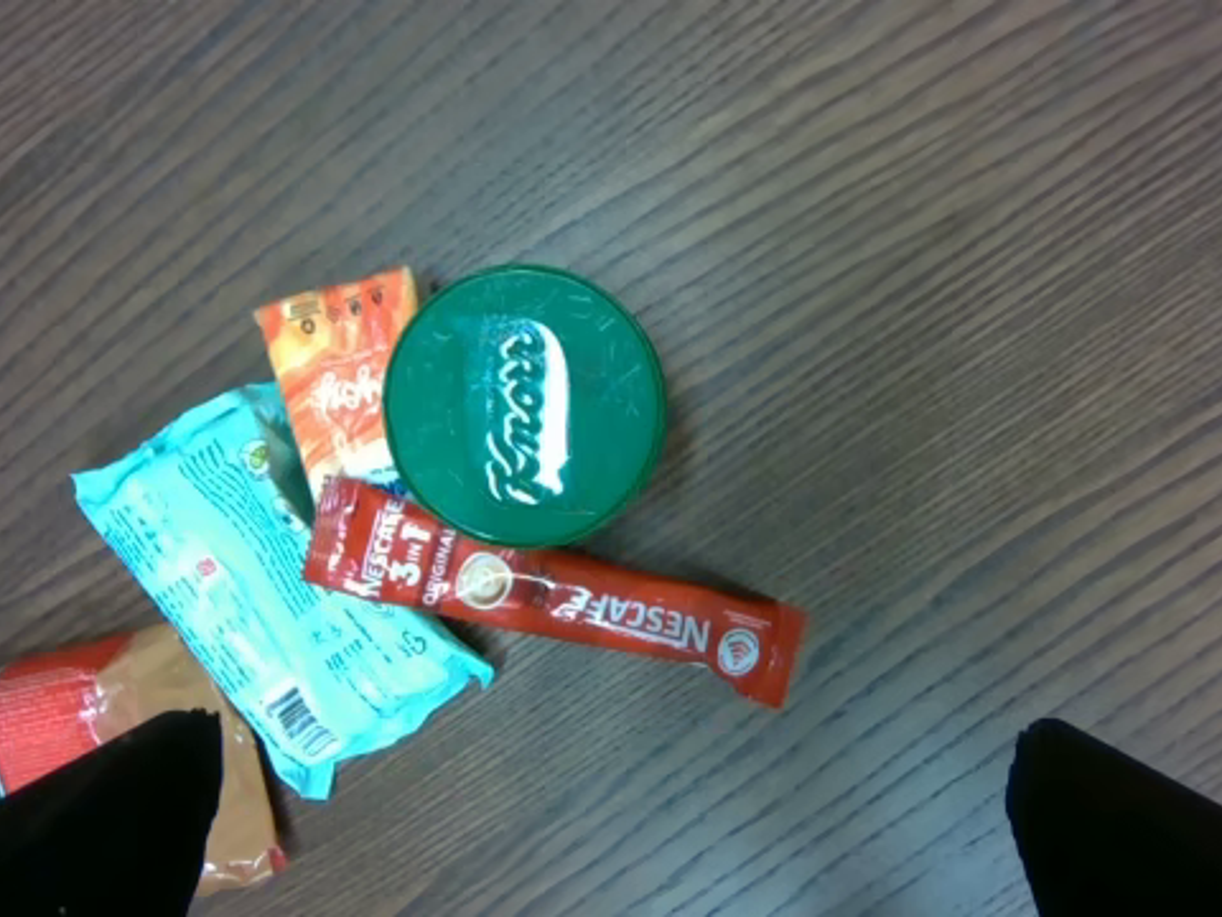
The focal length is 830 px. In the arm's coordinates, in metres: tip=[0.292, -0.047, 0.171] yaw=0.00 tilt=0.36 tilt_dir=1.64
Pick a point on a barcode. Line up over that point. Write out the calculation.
Barcode: at (311, 737)
Spot straight below the gripper: (636, 522)
Offset right in the image ≈ -0.104 m
Offset up in the image ≈ -0.067 m
Image right, in the arm's axes = (cos(yaw), sin(yaw)) = (cos(0.00), sin(0.00)) = (1.000, 0.000)
Image up, in the arm's axes = (-sin(yaw), cos(yaw)) = (0.000, 1.000)
Move = offset right × image right + offset up × image up = -0.104 × (1.000, 0.000) + (-0.067) × (0.000, 1.000) = (-0.104, -0.067) m
New position = tip + move = (0.292, -0.047) + (-0.104, -0.067) = (0.188, -0.114) m
Length of the move = √((-0.104)² + (-0.067)²) = 0.124 m
Lined up to begin with (within 0.02 m)? 0.124 ≥ 0.02, so no
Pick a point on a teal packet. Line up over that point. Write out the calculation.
Teal packet: at (334, 666)
Spot straight below the gripper: (636, 522)
Offset right in the image ≈ -0.095 m
Offset up in the image ≈ -0.043 m
Image right, in the arm's axes = (cos(yaw), sin(yaw)) = (cos(0.00), sin(0.00)) = (1.000, 0.000)
Image up, in the arm's axes = (-sin(yaw), cos(yaw)) = (0.000, 1.000)
Move = offset right × image right + offset up × image up = -0.095 × (1.000, 0.000) + (-0.043) × (0.000, 1.000) = (-0.095, -0.043) m
New position = tip + move = (0.292, -0.047) + (-0.095, -0.043) = (0.197, -0.090) m
Length of the move = √((-0.095)² + (-0.043)²) = 0.104 m
Lined up to begin with (within 0.02 m)? 0.104 ≥ 0.02, so no
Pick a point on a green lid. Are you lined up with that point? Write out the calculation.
Green lid: at (528, 385)
Spot straight below the gripper: (636, 522)
Offset right in the image ≈ -0.024 m
Offset up in the image ≈ 0.044 m
Image right, in the arm's axes = (cos(yaw), sin(yaw)) = (cos(0.00), sin(0.00)) = (1.000, 0.000)
Image up, in the arm's axes = (-sin(yaw), cos(yaw)) = (0.000, 1.000)
Move = offset right × image right + offset up × image up = -0.024 × (1.000, 0.000) + 0.044 × (0.000, 1.000) = (-0.024, 0.044) m
New position = tip + move = (0.292, -0.047) + (-0.024, 0.044) = (0.268, -0.003) m
Length of the move = √((-0.024)² + 0.044²) = 0.050 m
Lined up (within 0.02 m)? 0.050 ≥ 0.02, so no
